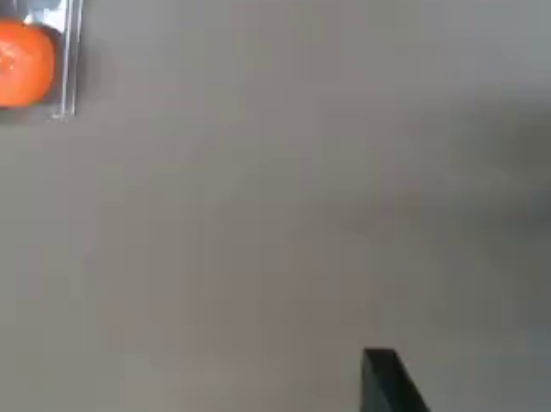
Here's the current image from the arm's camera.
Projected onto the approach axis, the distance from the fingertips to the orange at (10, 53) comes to 401 mm.
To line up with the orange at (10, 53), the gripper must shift left.
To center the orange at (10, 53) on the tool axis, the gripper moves 163 mm left and 78 mm up.
